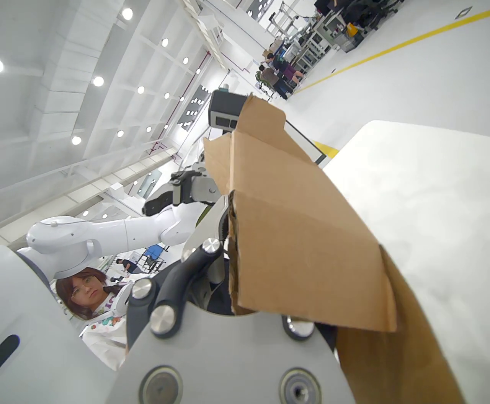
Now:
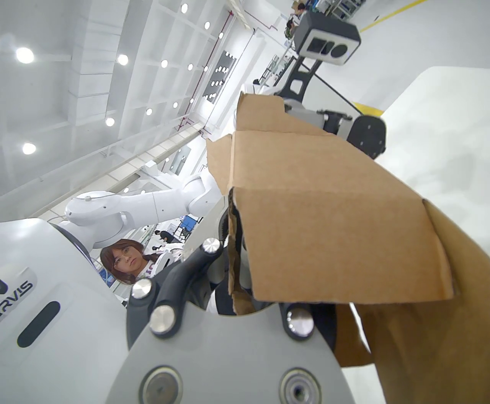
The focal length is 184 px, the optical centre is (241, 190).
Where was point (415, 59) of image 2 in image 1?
[365, 108]
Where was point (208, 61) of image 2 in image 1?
[184, 92]
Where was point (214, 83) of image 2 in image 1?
[189, 113]
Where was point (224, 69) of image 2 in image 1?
[199, 101]
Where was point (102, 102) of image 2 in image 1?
[70, 120]
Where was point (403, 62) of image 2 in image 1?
[355, 109]
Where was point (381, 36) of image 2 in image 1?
[338, 87]
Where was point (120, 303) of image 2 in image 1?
[81, 339]
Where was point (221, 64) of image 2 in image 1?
[197, 96]
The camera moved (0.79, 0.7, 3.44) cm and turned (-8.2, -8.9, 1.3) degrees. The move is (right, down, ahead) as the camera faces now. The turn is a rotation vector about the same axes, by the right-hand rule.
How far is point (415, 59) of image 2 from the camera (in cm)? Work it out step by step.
Match in image 1: (365, 108)
Lens distortion: too large to triangulate
Estimated depth ≈ 108.3 cm
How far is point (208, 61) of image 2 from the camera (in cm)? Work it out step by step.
Match in image 1: (184, 92)
Lens distortion: small
Without the rotation = (184, 92) rotated by (8.2, 8.9, -1.3) degrees = (208, 61)
Parallax in x = 208 - 208 = 0 px, too small to triangulate
Estimated depth ≈ 624.5 cm
